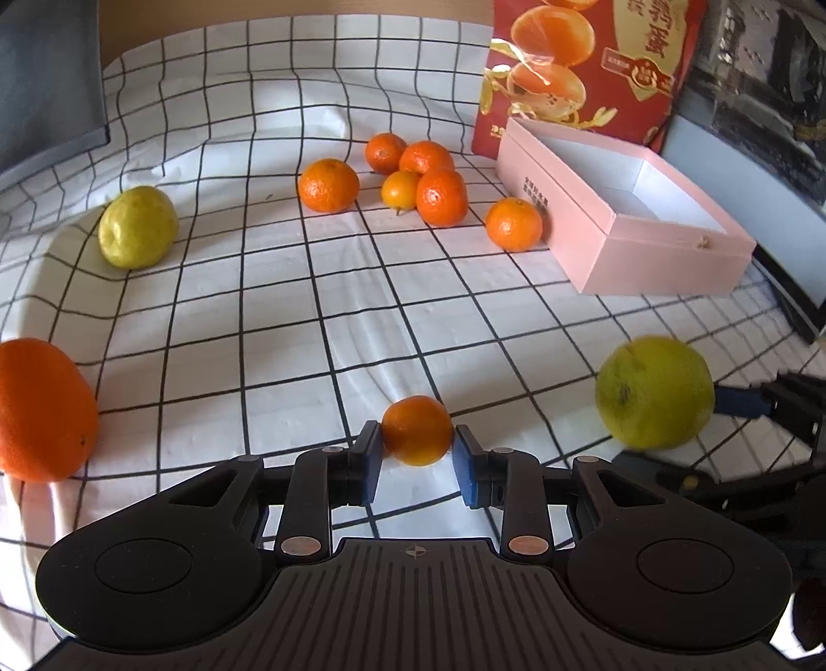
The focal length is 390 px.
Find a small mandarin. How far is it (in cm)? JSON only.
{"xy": [417, 430], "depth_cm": 13.9}
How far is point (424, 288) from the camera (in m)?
0.245
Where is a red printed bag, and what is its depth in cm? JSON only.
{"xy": [583, 67], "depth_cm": 30.5}
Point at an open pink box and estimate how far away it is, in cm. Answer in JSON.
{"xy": [666, 248], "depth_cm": 23.2}
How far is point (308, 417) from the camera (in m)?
0.177
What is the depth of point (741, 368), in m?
0.226
